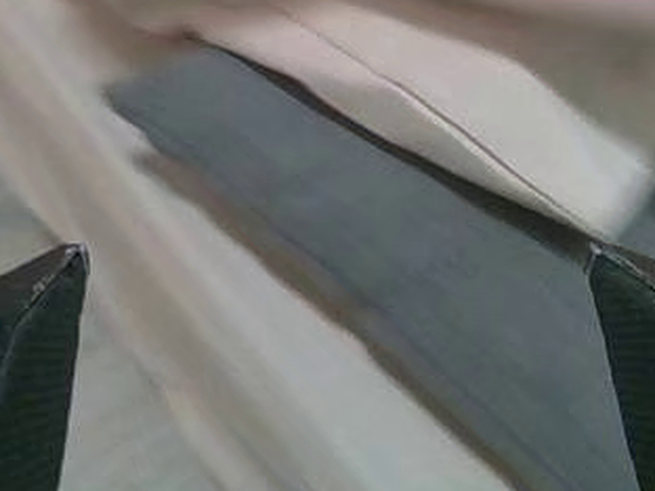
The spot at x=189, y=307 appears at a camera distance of 495 mm.
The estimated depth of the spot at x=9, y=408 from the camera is 82 mm.
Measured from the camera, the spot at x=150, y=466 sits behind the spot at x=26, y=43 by 261 mm.
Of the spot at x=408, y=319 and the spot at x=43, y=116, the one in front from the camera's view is the spot at x=408, y=319.
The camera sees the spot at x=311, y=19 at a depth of 379 mm.
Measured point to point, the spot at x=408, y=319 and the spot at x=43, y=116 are 363 mm apart.
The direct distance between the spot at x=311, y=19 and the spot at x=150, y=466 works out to 621 mm.
